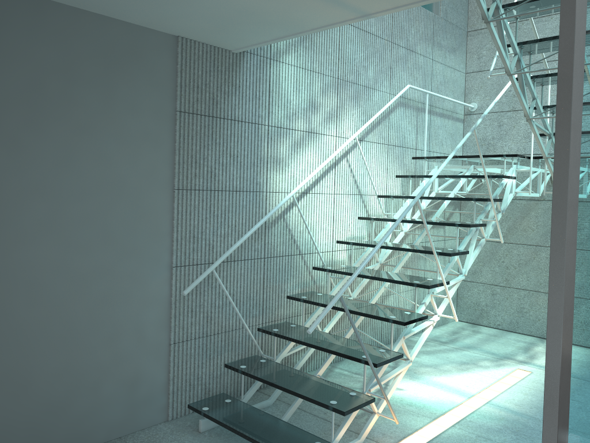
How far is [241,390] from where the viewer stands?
9.02 ft

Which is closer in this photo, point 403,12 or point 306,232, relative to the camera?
point 306,232

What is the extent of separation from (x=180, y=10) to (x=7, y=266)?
1.31 metres

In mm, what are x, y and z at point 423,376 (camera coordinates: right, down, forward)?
(868, 1166, 3444)

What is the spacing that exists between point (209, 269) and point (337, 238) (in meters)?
1.21

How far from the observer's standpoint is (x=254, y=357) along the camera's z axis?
9.53 ft

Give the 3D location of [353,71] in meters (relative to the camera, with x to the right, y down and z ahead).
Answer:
(0.42, -0.95, 3.69)

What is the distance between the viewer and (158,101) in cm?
257

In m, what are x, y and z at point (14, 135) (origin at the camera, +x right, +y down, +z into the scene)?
(-1.15, -0.28, 2.09)

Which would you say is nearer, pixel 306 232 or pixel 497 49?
pixel 497 49

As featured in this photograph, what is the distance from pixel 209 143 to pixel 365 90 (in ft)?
4.97

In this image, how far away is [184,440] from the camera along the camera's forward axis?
8.11 ft

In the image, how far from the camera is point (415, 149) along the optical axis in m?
4.37

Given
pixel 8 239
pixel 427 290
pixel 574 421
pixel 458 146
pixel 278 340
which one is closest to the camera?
pixel 574 421

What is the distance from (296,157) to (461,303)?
8.77 ft

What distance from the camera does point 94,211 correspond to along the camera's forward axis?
2351 mm

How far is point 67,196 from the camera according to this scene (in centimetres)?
226

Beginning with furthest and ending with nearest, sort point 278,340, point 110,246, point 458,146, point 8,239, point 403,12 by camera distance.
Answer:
1. point 403,12
2. point 278,340
3. point 458,146
4. point 110,246
5. point 8,239

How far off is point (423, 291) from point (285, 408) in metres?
2.11

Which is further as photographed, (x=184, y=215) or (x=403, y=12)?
(x=403, y=12)

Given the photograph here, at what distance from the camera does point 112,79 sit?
2391 mm

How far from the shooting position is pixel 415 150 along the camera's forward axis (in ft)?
14.3

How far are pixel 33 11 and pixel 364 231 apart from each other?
8.46ft
